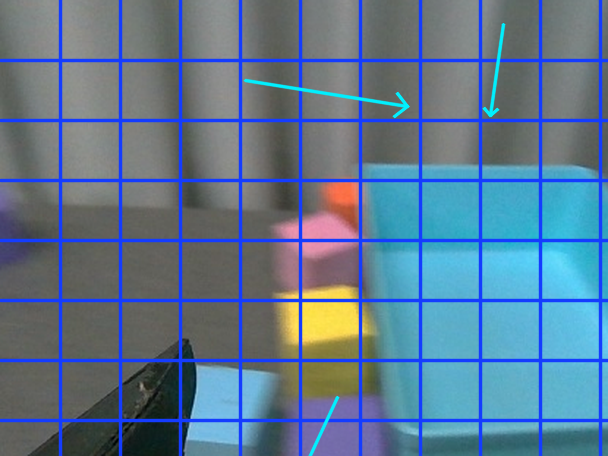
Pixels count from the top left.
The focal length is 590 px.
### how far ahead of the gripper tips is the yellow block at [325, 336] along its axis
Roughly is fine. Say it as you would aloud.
twenty-five centimetres

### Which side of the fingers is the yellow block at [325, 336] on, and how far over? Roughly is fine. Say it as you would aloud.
left five centimetres

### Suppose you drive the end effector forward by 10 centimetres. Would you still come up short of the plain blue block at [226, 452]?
yep

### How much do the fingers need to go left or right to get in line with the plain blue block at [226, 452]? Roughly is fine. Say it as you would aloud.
left ten centimetres

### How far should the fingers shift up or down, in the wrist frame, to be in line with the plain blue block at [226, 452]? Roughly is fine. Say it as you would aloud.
down twenty-three centimetres

